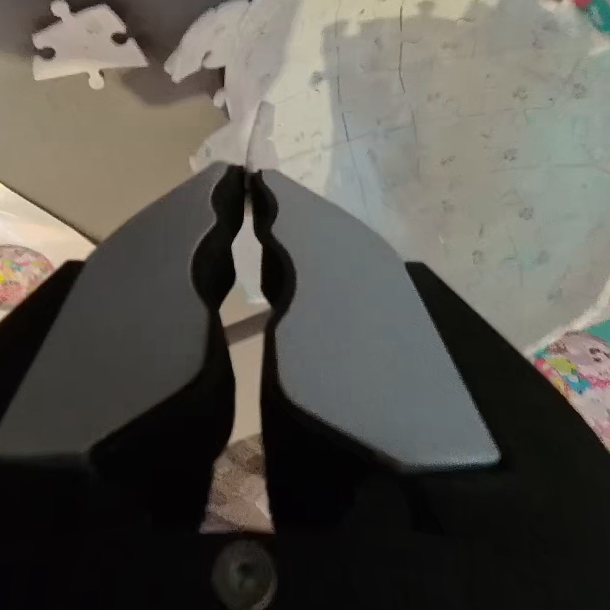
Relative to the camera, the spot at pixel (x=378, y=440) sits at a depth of 2.8 inches.
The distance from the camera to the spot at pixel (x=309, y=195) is 4.4 inches.
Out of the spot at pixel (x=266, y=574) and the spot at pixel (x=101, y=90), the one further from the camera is the spot at pixel (x=101, y=90).
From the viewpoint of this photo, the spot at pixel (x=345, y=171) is 6.4 inches away.
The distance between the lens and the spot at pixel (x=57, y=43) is 6.2 inches.
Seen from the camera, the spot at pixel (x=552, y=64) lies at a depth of 4.7 inches.
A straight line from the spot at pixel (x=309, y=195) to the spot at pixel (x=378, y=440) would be 2.3 inches long.
